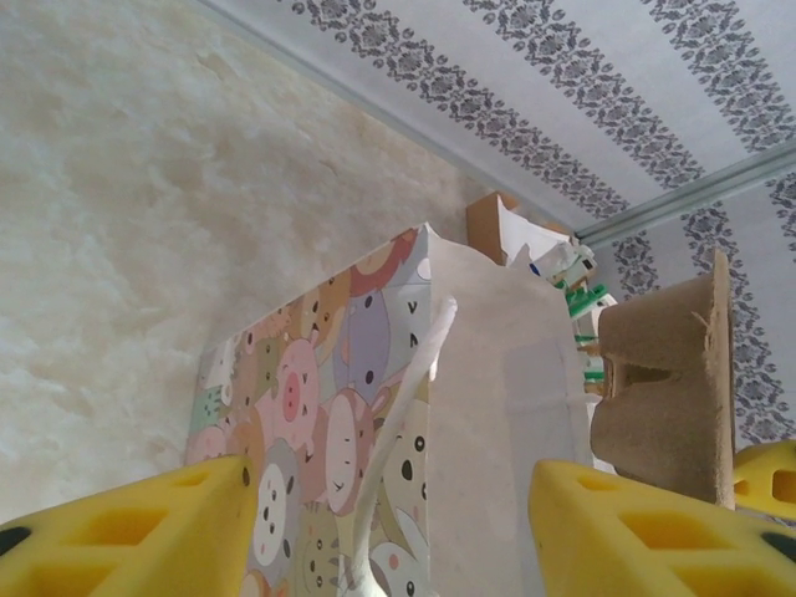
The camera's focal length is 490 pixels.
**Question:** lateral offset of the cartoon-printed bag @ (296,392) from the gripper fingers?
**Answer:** For the cartoon-printed bag @ (296,392): 2.1 in left.

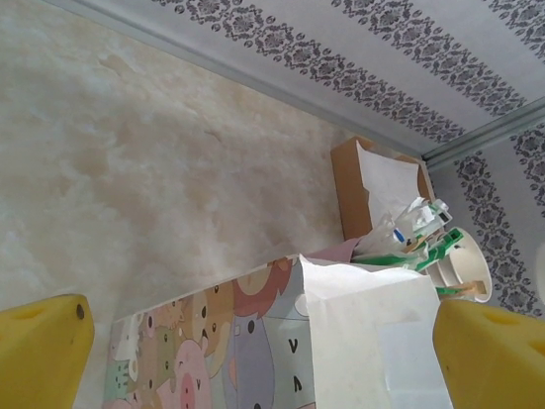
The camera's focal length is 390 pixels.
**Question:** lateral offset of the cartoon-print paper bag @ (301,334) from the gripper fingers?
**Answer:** For the cartoon-print paper bag @ (301,334): 0.6 in right.

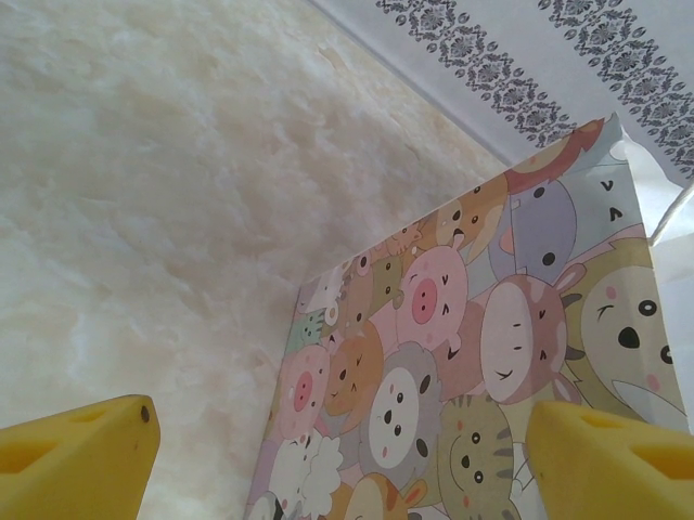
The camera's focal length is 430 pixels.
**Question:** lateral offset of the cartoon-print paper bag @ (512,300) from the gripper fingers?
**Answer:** For the cartoon-print paper bag @ (512,300): 2.9 in right.

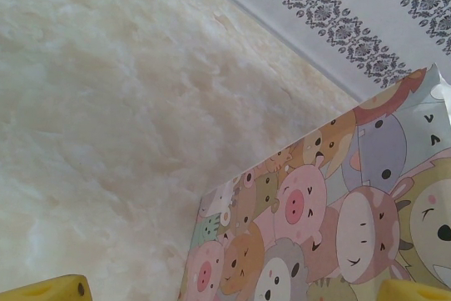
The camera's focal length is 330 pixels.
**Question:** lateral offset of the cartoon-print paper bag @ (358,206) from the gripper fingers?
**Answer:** For the cartoon-print paper bag @ (358,206): 2.8 in right.

